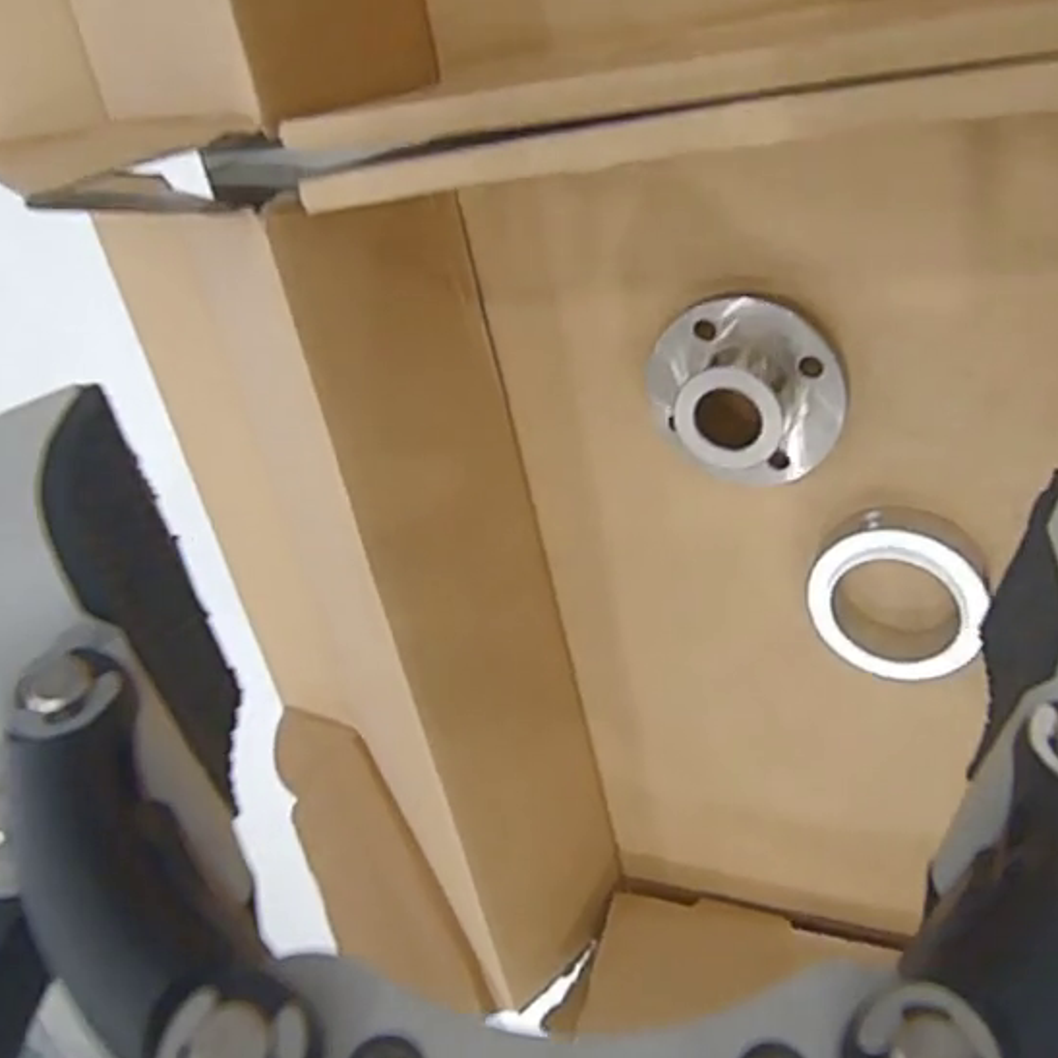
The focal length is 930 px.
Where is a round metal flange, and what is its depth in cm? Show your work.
Pixel: (751, 393)
Edge pixels: (676, 317), (821, 462)
Apparent size = sqrt((821 - 676)^2 + (462 - 317)^2) = 205 px
Real size: about 5.6 cm
Depth = focal length * real size / apparent size = 930 * 5.6 / 205 = 25.4 cm
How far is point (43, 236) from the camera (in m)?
1.351
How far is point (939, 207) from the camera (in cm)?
21.7
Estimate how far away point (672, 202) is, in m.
0.245
